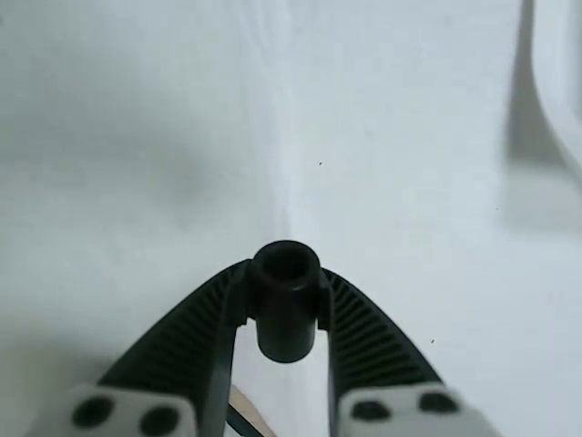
Between the spot at (x=32, y=15) and the spot at (x=136, y=334), the one that comes first in depth is the spot at (x=32, y=15).
The spot at (x=399, y=96) has a depth from the camera of 18cm.
From the viewpoint, the spot at (x=1, y=126) is farther than the spot at (x=154, y=391) by approximately 10cm.
The distance from the camera to the spot at (x=247, y=60) is 17cm.
In this image, the depth of the spot at (x=348, y=373) is roughly 9cm.
